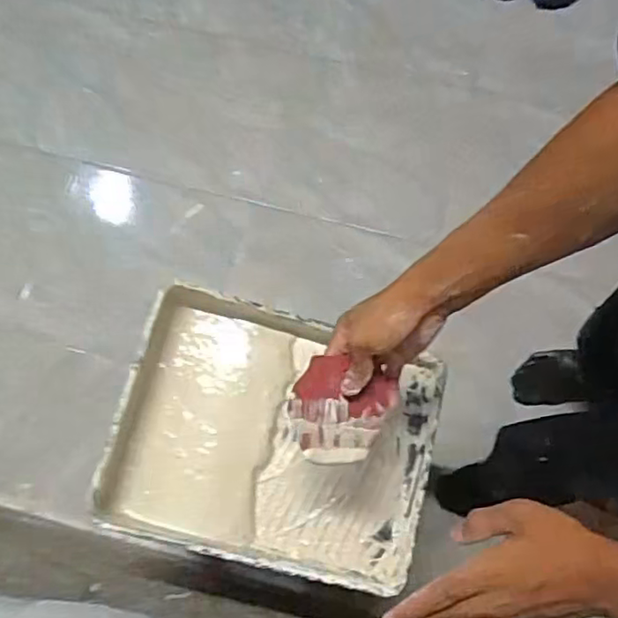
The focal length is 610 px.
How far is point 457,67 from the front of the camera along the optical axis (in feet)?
4.376

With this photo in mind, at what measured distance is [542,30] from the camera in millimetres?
1337

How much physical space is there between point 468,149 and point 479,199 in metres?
0.112

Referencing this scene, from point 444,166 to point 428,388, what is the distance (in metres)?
0.676

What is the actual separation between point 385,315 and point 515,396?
75.7 centimetres

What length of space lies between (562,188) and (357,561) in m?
0.487

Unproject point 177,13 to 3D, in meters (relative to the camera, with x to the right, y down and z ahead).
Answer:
(-0.296, -0.667, 1.375)

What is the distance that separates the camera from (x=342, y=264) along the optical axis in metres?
1.248

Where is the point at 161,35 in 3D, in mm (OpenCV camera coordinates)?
(-333, -620, 1383)

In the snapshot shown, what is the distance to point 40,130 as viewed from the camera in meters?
1.316

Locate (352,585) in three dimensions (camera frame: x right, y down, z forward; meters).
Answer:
(0.047, 0.299, 0.663)

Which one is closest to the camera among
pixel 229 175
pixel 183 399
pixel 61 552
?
pixel 183 399

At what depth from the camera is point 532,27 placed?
1.351 metres

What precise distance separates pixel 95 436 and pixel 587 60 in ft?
4.131

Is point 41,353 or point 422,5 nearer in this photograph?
point 41,353

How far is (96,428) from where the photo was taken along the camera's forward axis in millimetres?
1193

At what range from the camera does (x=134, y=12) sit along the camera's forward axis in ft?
4.569

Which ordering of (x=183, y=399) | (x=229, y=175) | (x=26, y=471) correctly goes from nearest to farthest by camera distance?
(x=183, y=399) → (x=26, y=471) → (x=229, y=175)

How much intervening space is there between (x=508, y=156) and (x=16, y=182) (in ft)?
3.454

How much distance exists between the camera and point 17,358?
1.209 m

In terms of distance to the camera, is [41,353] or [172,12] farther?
[172,12]

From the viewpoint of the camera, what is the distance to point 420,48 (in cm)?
137.2
